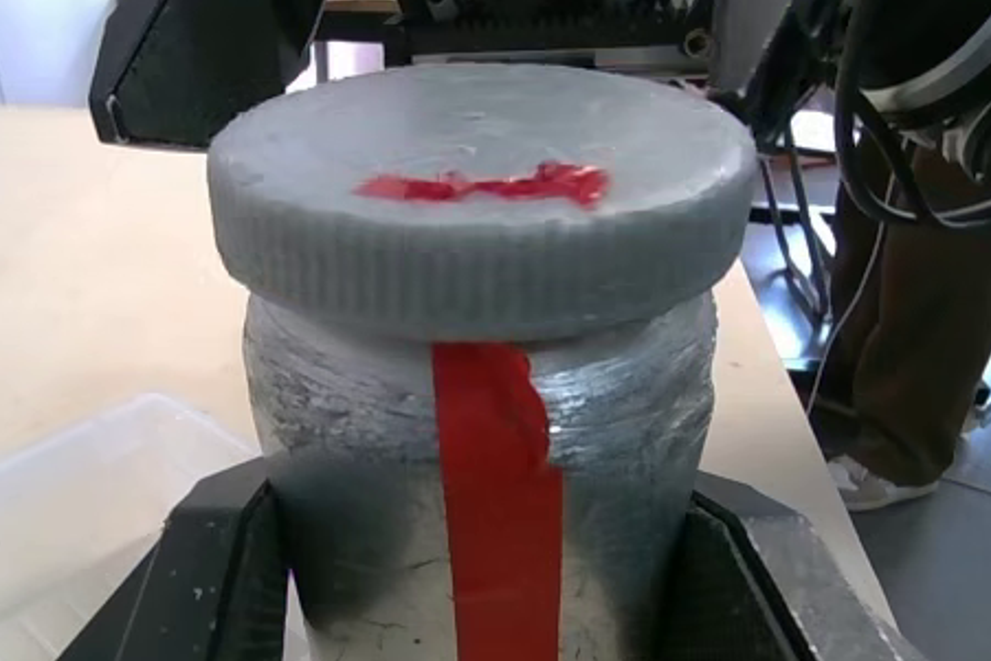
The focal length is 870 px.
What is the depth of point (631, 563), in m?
0.077
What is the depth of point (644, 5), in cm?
14.1
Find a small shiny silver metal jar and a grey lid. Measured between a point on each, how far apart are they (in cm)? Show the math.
Small shiny silver metal jar: at (357, 279), depth ≈ 6.3 cm
Grey lid: at (475, 269), depth ≈ 6.1 cm
Offset in the image plane ≈ 0.8 cm
Depth offset = 6.3 - 6.1 = 0.2 cm
Distance = sqrt(offset in the image plane^2 + depth offset^2) = sqrt(0.8^2 + 0.2^2) = 0.8 cm
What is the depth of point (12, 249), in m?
0.499
